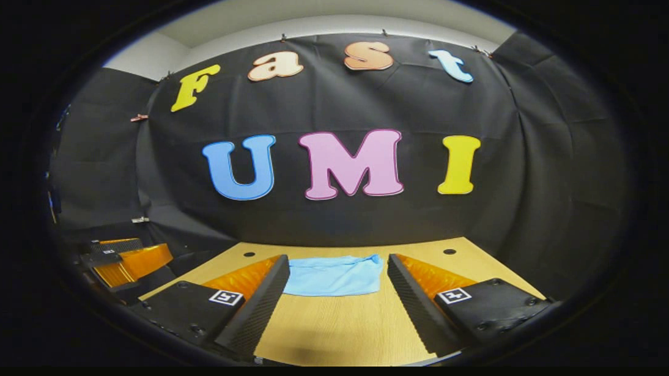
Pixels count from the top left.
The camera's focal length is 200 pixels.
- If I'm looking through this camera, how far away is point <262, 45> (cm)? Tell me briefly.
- From the lens, point <262, 45> is about 63.0 cm away.
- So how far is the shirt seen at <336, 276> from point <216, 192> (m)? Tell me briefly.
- The shirt seen at <336, 276> and point <216, 192> are 0.625 m apart.
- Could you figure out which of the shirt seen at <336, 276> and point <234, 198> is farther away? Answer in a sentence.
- In terms of distance to the camera, between the shirt seen at <336, 276> and point <234, 198> the larger belongs to point <234, 198>.
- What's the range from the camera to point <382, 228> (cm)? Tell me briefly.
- The range from the camera to point <382, 228> is 80.2 cm.
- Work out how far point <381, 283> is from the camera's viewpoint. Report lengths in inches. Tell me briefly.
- Measured from the camera, point <381, 283> is 22.6 in away.
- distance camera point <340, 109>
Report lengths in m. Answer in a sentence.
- In this image, the depth of point <340, 109> is roughly 0.679 m.
